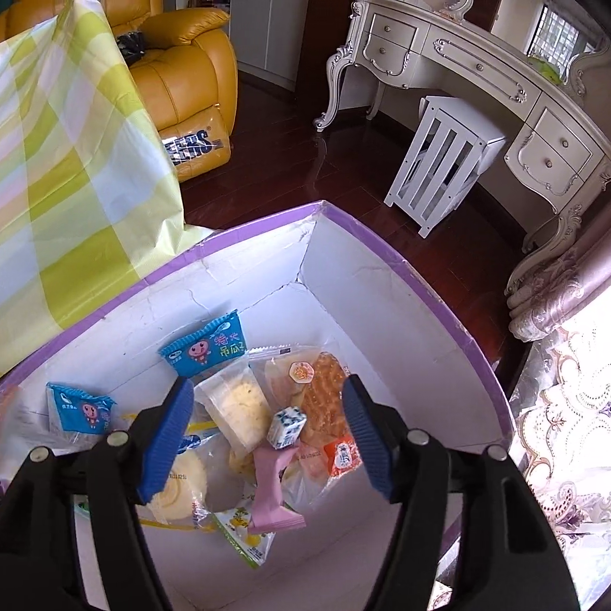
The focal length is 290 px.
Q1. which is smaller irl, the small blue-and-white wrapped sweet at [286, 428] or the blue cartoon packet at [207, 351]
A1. the small blue-and-white wrapped sweet

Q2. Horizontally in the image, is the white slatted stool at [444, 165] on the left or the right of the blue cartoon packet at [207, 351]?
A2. right

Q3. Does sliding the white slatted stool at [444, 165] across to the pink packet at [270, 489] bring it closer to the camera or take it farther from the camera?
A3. closer

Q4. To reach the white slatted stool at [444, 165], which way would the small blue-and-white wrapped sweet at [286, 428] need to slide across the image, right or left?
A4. right

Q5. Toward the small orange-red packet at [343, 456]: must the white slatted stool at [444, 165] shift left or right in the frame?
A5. left

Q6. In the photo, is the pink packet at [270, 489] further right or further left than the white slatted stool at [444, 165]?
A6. left

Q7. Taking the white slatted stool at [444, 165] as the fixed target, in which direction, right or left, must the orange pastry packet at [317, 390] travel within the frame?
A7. right

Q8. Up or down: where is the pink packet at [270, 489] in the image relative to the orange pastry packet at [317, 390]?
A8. down

